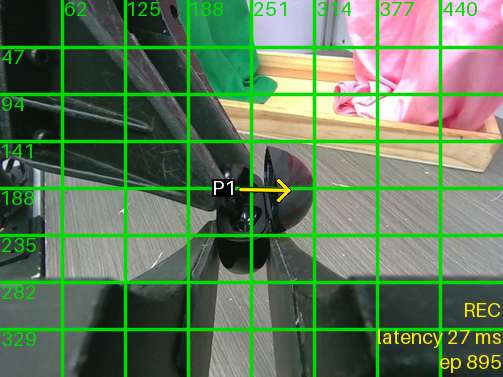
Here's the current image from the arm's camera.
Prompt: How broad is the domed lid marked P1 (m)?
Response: 0.018 m

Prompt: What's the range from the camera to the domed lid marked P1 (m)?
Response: 0.112 m

